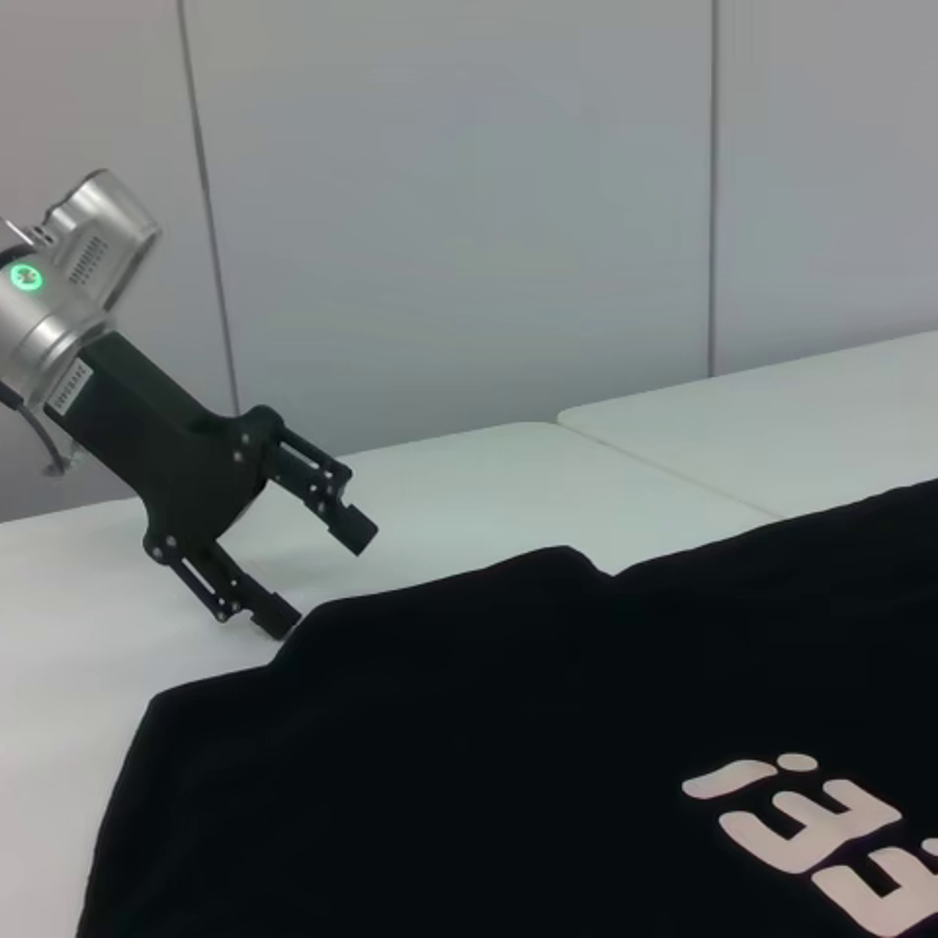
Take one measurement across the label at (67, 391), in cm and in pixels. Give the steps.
True span ≈ 2.5 cm
Endpoints: (54, 411), (85, 366)
Span in pixels = √((85 − 54)² + (411 − 366)²) = 55 px
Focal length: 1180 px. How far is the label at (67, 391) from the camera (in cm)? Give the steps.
Distance from the camera = focal length × true span ÷ span in pixels = 1180 × 2.5 ÷ 55 = 53.6 cm
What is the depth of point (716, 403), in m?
0.888
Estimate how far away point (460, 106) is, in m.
0.874
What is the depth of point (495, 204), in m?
0.904
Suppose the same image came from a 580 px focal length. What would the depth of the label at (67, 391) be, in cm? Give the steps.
Distance from the camera = focal length × true span ÷ span in pixels = 580 × 2.5 ÷ 55 = 26.4 cm
